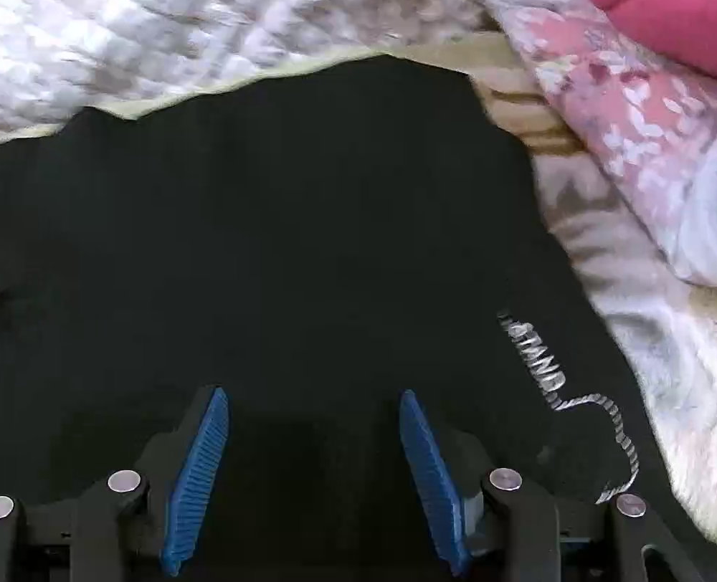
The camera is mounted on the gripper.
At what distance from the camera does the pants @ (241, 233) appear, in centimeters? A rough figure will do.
Around 20 cm.

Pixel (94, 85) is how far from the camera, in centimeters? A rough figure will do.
About 35 cm from the camera.

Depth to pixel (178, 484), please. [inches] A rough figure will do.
It's roughly 3 in from the lens.

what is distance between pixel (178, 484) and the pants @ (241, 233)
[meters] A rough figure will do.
They're about 0.14 m apart.

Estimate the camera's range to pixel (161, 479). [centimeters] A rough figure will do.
Roughly 8 cm from the viewpoint.

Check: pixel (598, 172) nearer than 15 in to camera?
Yes

